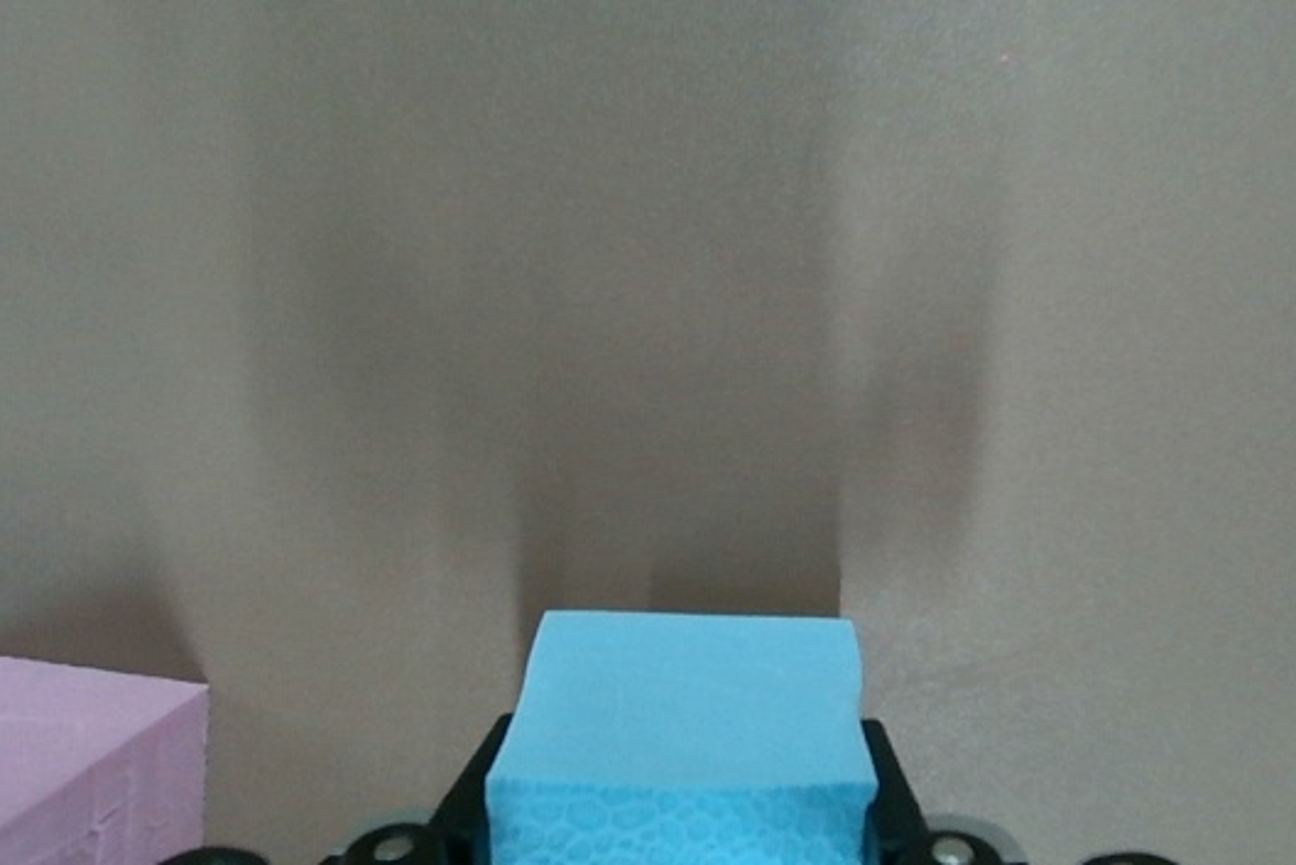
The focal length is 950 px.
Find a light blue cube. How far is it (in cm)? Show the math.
Location: (674, 824)
Edge pixels: (486, 815), (875, 815)
Span in the image = 875 - 486 = 389 px
True span ≈ 5.2 cm
Distance = focal length × true span / span in the image = 950 × 5.2 / 389 = 12.7 cm
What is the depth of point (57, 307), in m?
0.189
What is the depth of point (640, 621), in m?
0.174
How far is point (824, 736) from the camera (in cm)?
13.7
